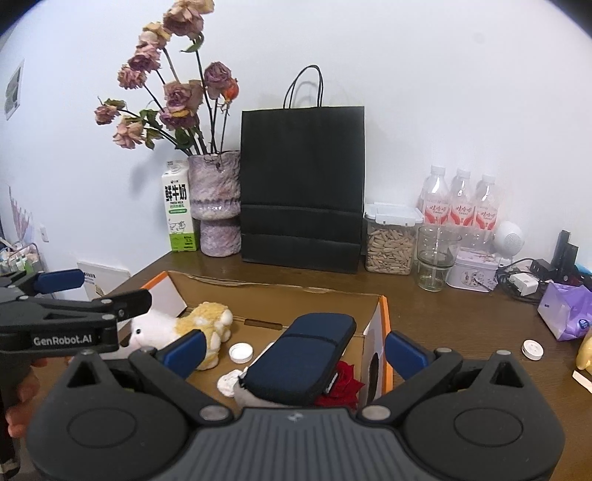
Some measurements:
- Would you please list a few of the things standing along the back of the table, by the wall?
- Flower vase, carton, black paper bag, plastic bottles
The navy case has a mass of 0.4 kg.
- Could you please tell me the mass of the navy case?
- The navy case has a mass of 0.4 kg.
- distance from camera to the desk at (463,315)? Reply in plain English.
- Depth: 405 mm.
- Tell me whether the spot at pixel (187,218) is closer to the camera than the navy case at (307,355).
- No
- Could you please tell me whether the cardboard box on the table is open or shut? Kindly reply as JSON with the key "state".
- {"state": "open"}
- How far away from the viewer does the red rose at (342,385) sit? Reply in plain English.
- It's 230 mm away.
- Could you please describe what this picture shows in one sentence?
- A robotic gripper is in front of a wooden table holding an open cardboard box with a plush toy and a navy case inside, with a vase of flowers, a black paper bag and plastic bottles behind it.
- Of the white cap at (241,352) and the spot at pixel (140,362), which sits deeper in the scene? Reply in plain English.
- The white cap at (241,352), I'd say.
